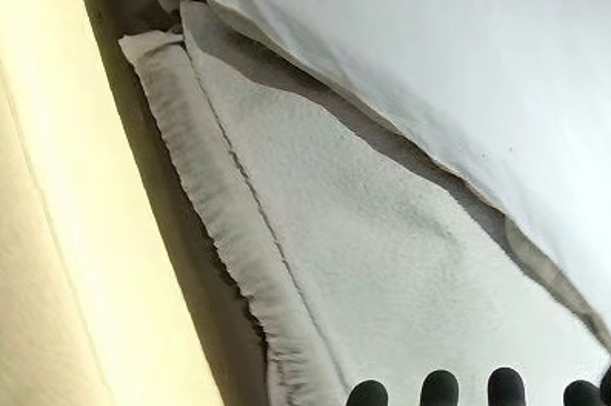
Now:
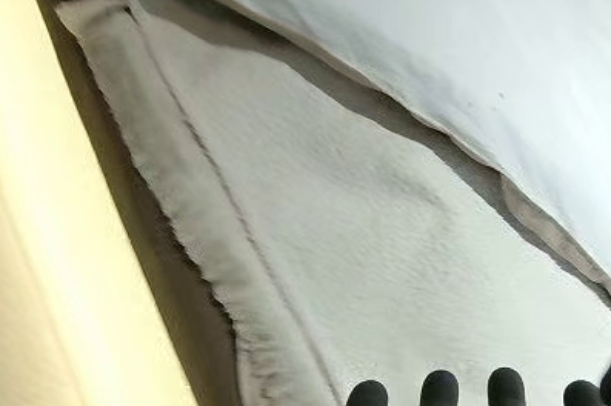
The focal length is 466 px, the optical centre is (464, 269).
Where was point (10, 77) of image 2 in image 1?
[56, 94]
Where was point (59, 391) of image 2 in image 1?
[89, 389]
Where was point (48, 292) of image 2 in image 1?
[83, 296]
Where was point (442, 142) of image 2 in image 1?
[456, 184]
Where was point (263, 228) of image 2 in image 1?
[296, 253]
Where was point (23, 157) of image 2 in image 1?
[66, 169]
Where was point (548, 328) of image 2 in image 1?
[541, 353]
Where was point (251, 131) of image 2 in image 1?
[290, 165]
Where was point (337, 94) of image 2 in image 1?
[368, 137]
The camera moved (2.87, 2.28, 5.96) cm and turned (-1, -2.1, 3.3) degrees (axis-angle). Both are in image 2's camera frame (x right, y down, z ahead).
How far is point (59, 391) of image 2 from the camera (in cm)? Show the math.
Same point in image 1: (89, 389)
Lens distortion: small
Without the rotation = (89, 389) rotated by (1, 2.1, -3.3) degrees = (125, 397)
Parallax in x = 125 - 59 = 66 px
Pixels from centre = 125 - 464 = -339 px
Depth = (focal length * move right - pixels from centre * move ahead) / parallax = (466 * 2.87 - (-339) * 5.96) / 66 = (1337.42 - (-2020.44)) / 66 = 3357.86 / 66 = 50.9 cm
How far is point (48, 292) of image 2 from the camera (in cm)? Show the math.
Same point in image 1: (83, 296)
Lens distortion: small
Without the rotation = (83, 296) rotated by (1, 2.1, -3.3) degrees = (113, 308)
Parallax in x = 113 - 48 = 65 px
Pixels from centre = 113 - 464 = -351 px
Depth = (focal length * move right - pixels from centre * move ahead) / parallax = (466 * 2.87 - (-351) * 5.96) / 65 = (1337.42 - (-2091.96)) / 65 = 3429.38 / 65 = 52.8 cm
